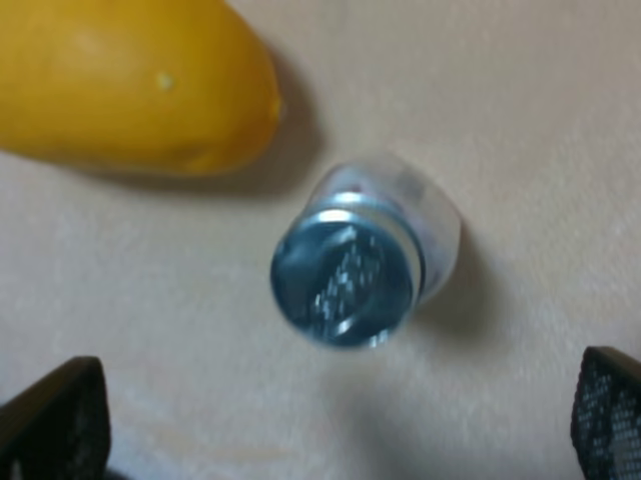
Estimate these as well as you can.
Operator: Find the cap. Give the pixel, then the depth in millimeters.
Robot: (343, 277), 115 millimeters
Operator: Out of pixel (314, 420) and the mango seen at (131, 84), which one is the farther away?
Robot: Looks like pixel (314, 420).
